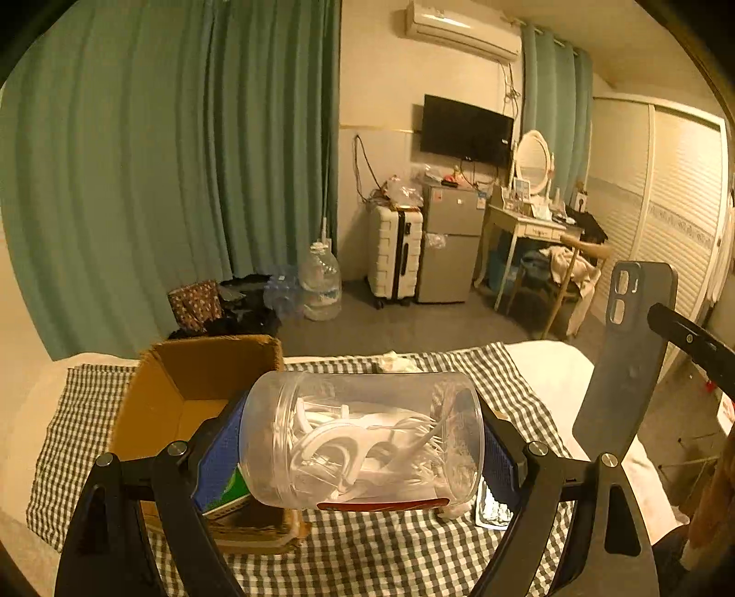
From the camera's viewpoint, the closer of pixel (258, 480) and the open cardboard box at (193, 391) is pixel (258, 480).
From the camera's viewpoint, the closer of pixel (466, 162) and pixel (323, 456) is pixel (323, 456).
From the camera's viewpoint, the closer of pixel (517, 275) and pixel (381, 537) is pixel (381, 537).
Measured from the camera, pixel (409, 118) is 147.9 centimeters away.
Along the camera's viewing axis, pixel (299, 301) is 156.8 centimeters out.
